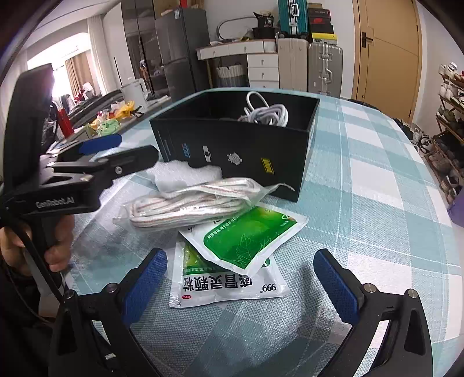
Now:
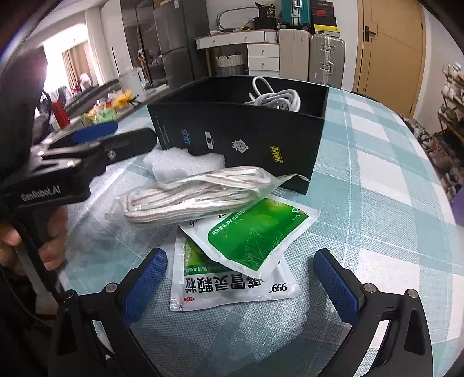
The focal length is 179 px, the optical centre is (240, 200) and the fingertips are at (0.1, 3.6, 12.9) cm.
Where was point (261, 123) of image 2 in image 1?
[253, 138]
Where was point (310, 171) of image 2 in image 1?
[299, 181]
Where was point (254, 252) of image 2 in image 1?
[244, 254]
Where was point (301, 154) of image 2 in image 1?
[290, 165]
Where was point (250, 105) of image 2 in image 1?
[243, 122]
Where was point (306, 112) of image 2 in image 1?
[294, 126]
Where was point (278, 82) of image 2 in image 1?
[271, 95]
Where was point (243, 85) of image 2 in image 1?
[238, 100]
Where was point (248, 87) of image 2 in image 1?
[243, 102]
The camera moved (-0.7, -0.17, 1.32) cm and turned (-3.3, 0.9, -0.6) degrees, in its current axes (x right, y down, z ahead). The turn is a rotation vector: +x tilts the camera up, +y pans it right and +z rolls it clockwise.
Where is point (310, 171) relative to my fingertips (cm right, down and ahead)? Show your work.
In image 1: (299, 181)
Lens distortion: too large to triangulate
Estimated depth ≈ 13.2 cm
Right of the camera ≈ 5.5 cm
Down from the camera ≈ -2.3 cm
From the fingertips = (right, down, depth) − fingertips = (5.5, -2.3, 13.2) − (0.1, 3.6, 12.9) = (5.4, -5.9, 0.3) cm
Between the fingers? no
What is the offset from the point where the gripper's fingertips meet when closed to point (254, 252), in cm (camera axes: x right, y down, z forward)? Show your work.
In image 1: (244, 254)
Lens distortion: too large to triangulate
Estimated depth ≈ 8.9 cm
Right of the camera = (x − centre x) × depth ÷ focal length = (254 − 240) × 8.9 ÷ 179 = 0.7 cm
Down from the camera = (y − centre y) × depth ÷ focal length = (252 − 200) × 8.9 ÷ 179 = 2.6 cm
From the fingertips = (right, down, depth) − fingertips = (0.7, 2.6, 8.9) − (0.1, 3.6, 12.9) = (0.6, -1.0, -4.0) cm
Between the fingers? no
